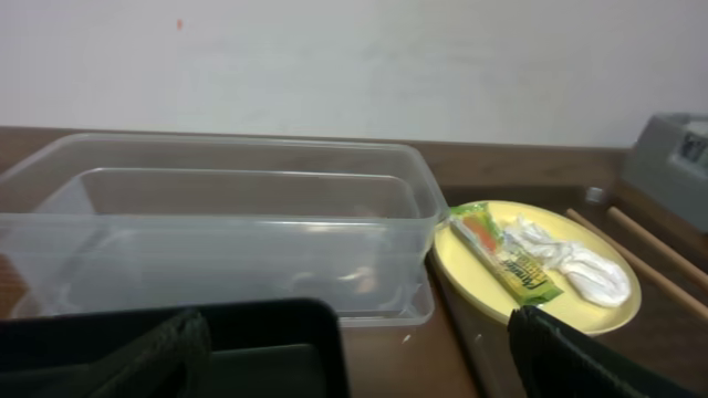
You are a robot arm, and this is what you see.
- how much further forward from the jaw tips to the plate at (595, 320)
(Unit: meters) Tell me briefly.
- Around 0.156 meters forward.
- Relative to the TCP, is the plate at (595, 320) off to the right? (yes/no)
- Yes
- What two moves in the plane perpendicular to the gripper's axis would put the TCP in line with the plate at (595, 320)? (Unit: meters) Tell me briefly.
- Go 0.204 meters right and 0.153 meters down.
